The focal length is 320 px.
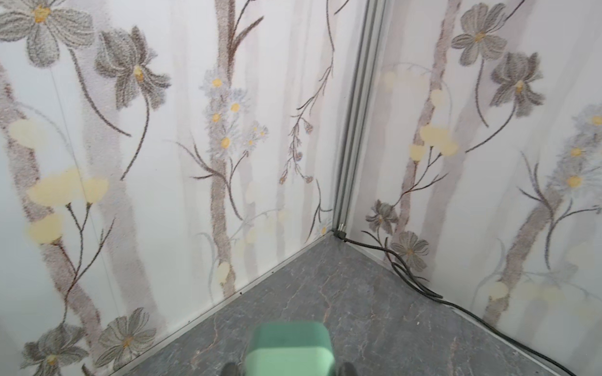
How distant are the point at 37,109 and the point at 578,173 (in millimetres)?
808

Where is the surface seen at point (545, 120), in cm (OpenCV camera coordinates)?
(42.6, -11.0, 58.4)

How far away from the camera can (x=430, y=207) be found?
2.489ft

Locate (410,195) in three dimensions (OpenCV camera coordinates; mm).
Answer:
(261, 18, 784)

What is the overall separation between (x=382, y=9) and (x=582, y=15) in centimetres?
33.6

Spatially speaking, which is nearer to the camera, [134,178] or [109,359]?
[134,178]

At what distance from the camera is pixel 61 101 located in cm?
38.0

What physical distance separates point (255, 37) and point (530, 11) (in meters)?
0.459

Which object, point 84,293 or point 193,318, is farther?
point 193,318

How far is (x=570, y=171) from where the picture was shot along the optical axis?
0.579 metres

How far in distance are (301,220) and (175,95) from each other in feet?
1.499

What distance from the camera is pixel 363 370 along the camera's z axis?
583 mm

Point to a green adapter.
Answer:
(290,365)

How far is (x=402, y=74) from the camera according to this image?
0.722 metres

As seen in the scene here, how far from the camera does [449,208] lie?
0.732 m

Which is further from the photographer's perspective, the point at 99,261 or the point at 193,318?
the point at 193,318

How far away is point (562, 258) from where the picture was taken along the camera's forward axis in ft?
2.035

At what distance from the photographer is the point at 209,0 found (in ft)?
1.560
